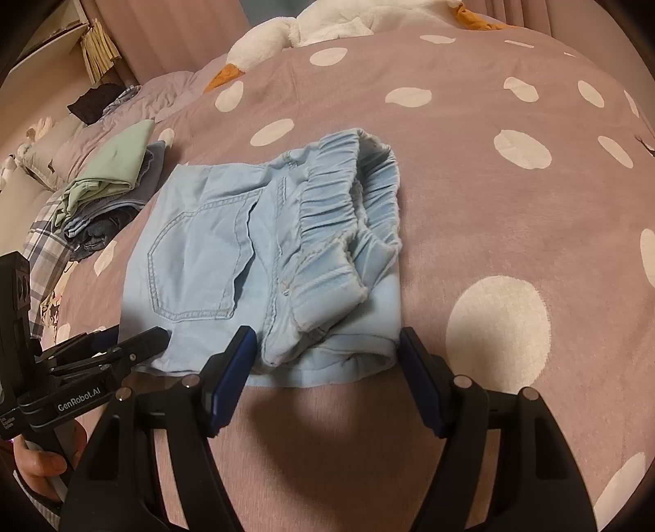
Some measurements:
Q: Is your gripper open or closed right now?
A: It's open.
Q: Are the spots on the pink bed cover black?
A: No, they're white or cream.
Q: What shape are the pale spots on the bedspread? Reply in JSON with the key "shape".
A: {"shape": "round"}
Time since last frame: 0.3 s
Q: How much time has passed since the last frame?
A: 0.3 s
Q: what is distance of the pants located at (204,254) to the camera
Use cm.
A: 18.5 cm
